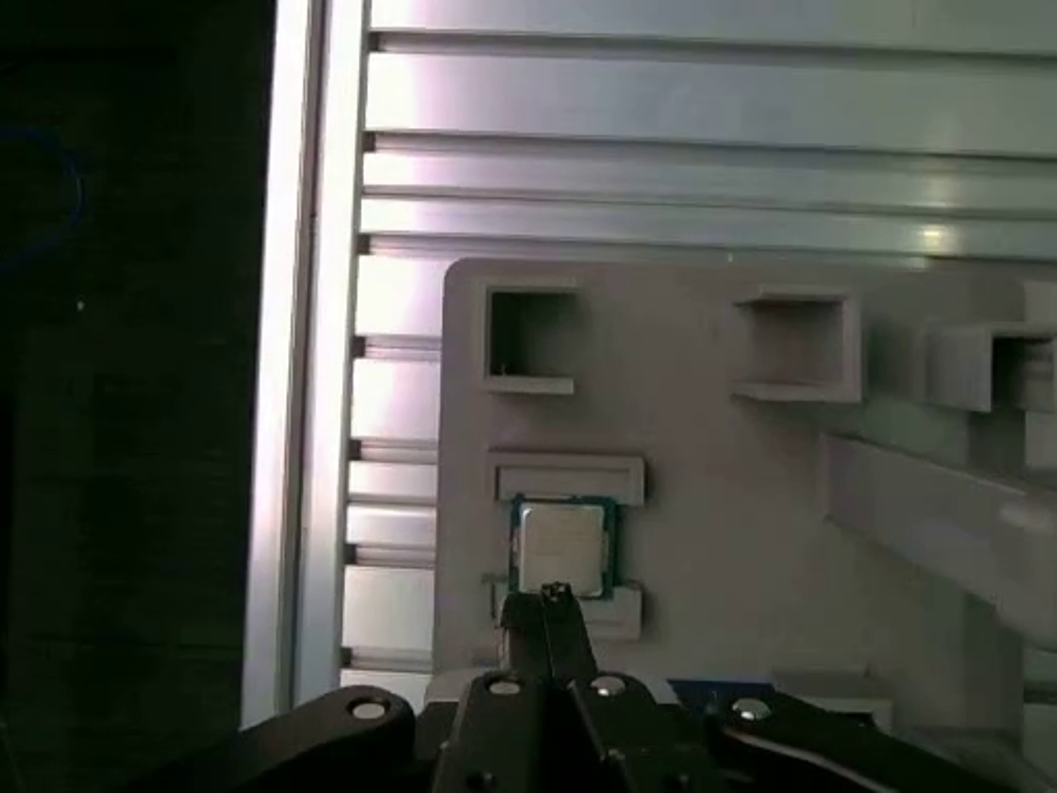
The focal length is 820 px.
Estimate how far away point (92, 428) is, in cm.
118.1
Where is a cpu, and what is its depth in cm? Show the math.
Location: (559, 540)
Edge pixels: (512, 544), (613, 549)
Span in pixels = sqrt((613 - 512)**2 + (549 - 544)**2) = 101 px
True span ~ 3.6 cm
Depth = focal length * true span / span in pixels = 820 * 3.6 / 101 = 29.2 cm
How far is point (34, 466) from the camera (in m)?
1.179
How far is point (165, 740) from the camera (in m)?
1.157
